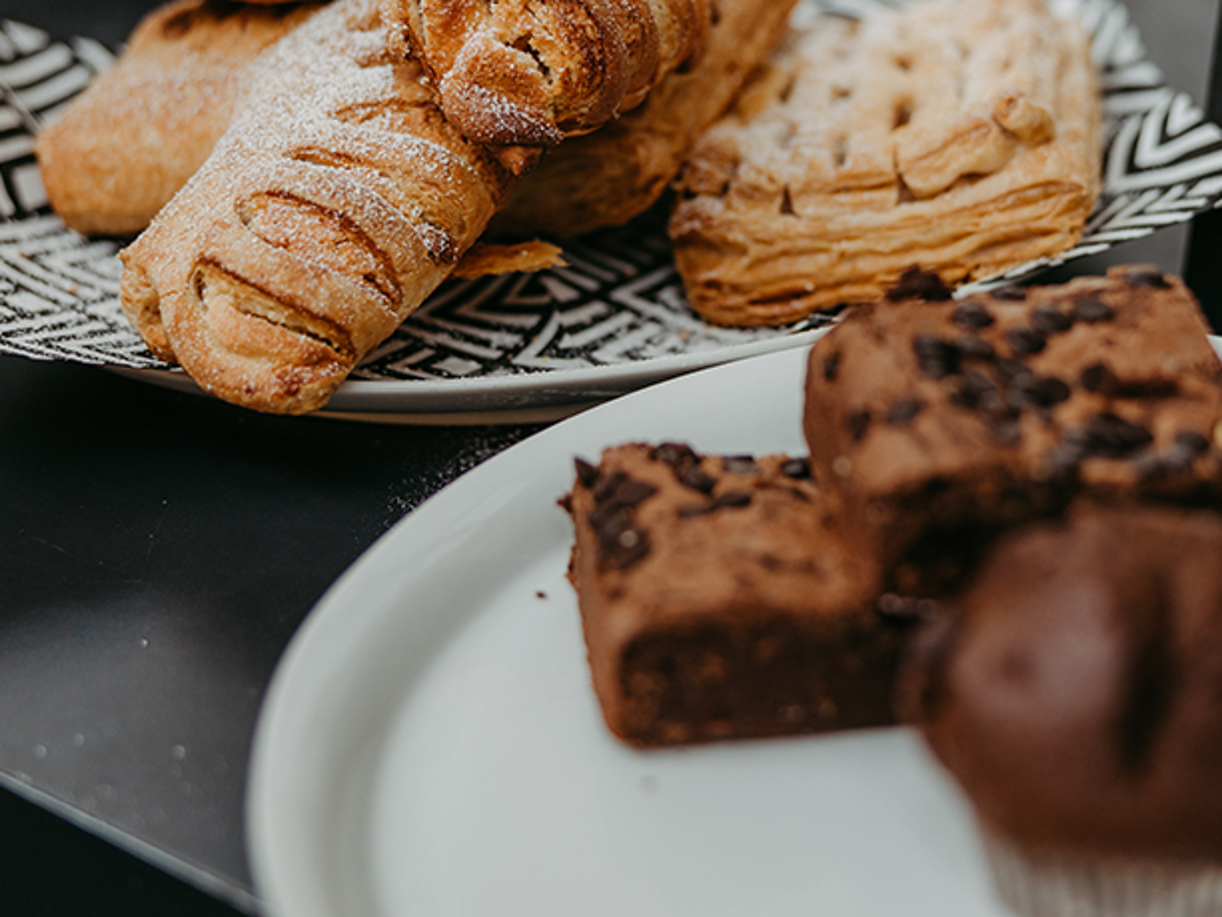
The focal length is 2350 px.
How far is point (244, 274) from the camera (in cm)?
45.3
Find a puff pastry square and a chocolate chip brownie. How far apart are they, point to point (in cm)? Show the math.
Puff pastry square: pixel (893, 158), depth ≈ 51.6 cm
Chocolate chip brownie: pixel (1017, 416), depth ≈ 37.4 cm
Offset in the image plane ≈ 5.3 cm
Depth offset = 51.6 − 37.4 = 14.2 cm
Distance = √(offset in the image plane² + depth offset²) = √(5.3² + 14.2²) = 15.2 cm
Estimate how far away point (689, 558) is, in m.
0.39
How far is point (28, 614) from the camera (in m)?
0.44
